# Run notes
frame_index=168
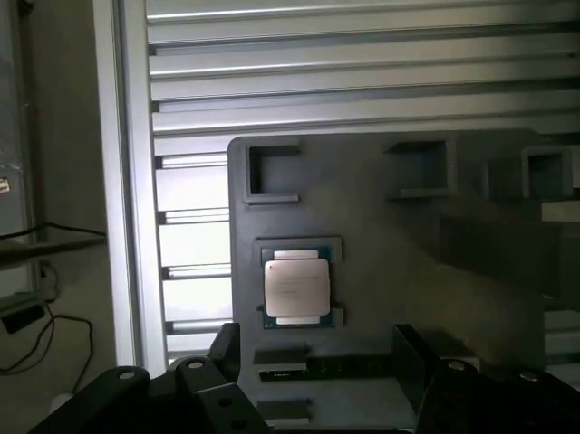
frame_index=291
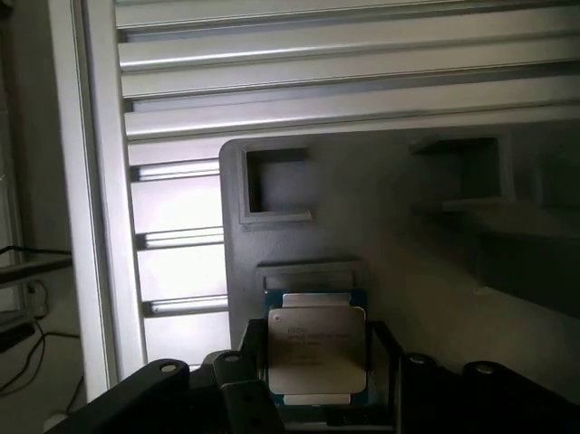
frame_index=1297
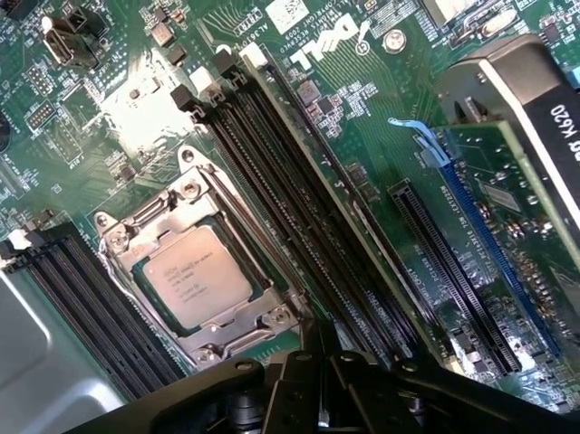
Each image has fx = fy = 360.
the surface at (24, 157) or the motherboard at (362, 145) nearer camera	the motherboard at (362, 145)
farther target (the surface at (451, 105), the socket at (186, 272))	the socket at (186, 272)
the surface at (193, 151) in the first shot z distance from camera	25 cm
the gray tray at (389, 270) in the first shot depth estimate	25 cm
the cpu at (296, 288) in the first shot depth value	23 cm
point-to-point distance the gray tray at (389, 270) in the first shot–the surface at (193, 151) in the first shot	16 cm
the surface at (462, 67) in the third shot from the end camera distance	25 cm
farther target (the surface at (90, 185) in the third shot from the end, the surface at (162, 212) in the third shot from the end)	the surface at (90, 185) in the third shot from the end
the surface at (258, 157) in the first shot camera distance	24 cm
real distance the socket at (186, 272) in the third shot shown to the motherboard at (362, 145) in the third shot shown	9 cm
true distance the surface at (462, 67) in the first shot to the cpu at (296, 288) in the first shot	19 cm
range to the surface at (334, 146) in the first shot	24 cm
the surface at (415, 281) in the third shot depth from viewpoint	15 cm
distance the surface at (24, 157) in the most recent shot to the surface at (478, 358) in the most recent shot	23 cm
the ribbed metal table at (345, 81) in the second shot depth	20 cm
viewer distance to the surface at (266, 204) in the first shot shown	23 cm
